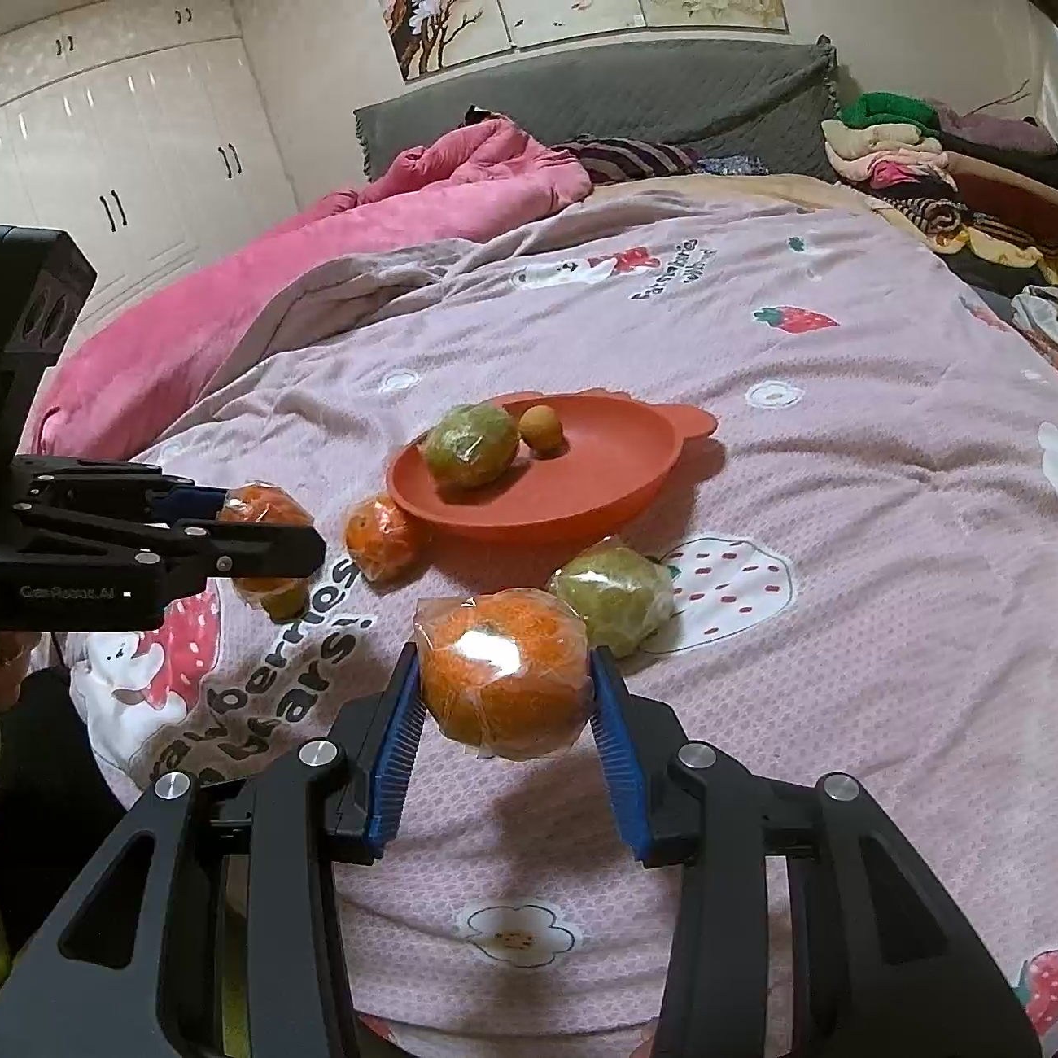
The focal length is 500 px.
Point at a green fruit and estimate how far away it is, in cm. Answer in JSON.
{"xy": [469, 449], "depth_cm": 25.0}
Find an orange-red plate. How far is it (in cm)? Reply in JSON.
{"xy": [622, 446], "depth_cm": 25.4}
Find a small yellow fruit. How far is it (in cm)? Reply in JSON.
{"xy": [541, 427], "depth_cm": 27.5}
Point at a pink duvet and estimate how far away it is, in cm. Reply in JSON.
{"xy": [152, 376], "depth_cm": 42.8}
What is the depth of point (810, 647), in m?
0.15
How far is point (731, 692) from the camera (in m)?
0.15
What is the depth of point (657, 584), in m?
0.17
